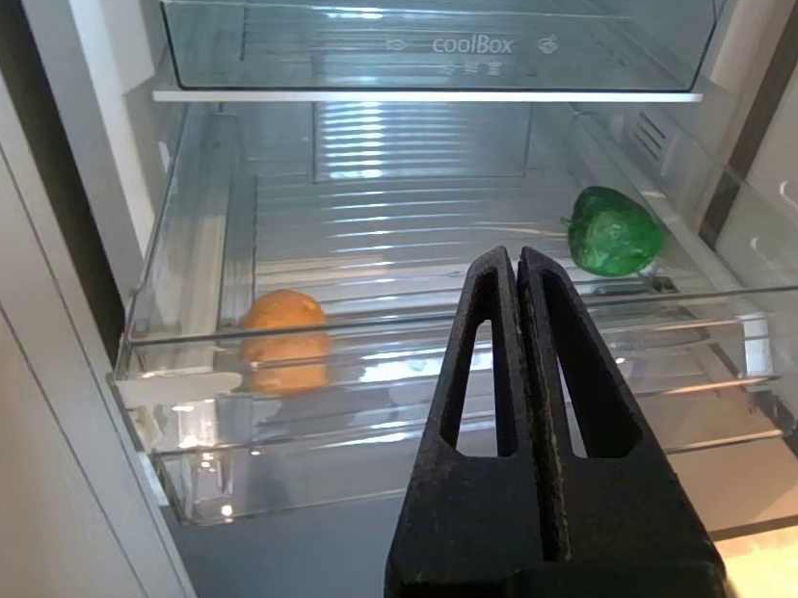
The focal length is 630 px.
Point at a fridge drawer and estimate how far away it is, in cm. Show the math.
Pixel: (337, 14)
Opposite edges: (165, 19), (718, 19)
Apparent span = 718 - 165 = 553 px
Real span ≈ 43.6 cm
Depth = focal length × real span / apparent span = 630 × 43.6 / 553 = 49.7 cm
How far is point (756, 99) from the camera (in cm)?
50.7
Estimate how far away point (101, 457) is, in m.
0.713
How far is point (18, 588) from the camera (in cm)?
83.5
